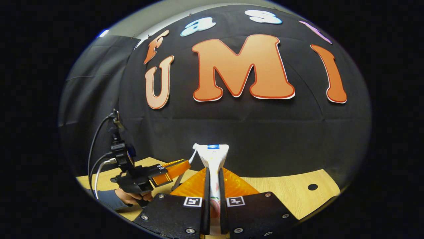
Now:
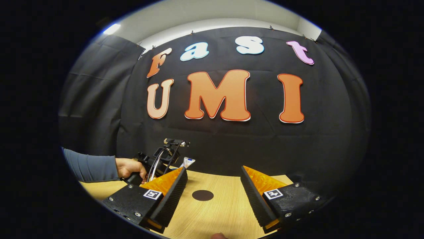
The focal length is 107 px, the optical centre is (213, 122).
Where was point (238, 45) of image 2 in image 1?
[250, 16]
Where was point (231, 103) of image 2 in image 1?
[263, 73]
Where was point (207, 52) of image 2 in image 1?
[214, 23]
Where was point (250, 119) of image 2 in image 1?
[295, 95]
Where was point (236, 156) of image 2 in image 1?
[276, 153]
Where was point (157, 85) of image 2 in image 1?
[154, 68]
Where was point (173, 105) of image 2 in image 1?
[175, 86]
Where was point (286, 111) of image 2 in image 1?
[332, 86]
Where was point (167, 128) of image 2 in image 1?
[171, 120]
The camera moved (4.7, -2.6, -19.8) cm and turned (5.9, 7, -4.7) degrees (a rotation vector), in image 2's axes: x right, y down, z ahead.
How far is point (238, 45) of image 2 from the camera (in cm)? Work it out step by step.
In image 1: (250, 16)
Lens distortion: too large to triangulate
Estimated depth ~ 49.6 cm
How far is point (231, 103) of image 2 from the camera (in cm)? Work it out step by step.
In image 1: (263, 73)
Lens distortion: too large to triangulate
Estimated depth ~ 50.2 cm
